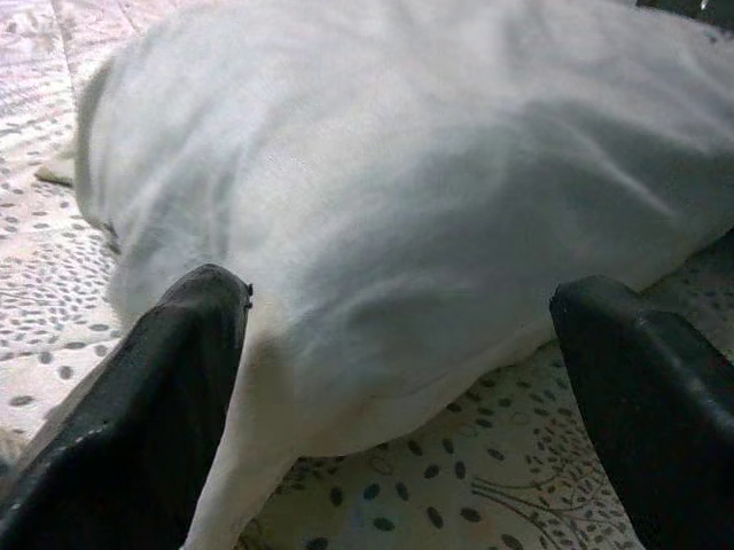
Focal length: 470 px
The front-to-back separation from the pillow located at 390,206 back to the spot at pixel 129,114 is 9.7 centimetres.
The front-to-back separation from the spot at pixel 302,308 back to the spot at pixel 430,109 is 3.3 centimetres.
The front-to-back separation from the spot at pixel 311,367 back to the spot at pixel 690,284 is 26.2 centimetres.
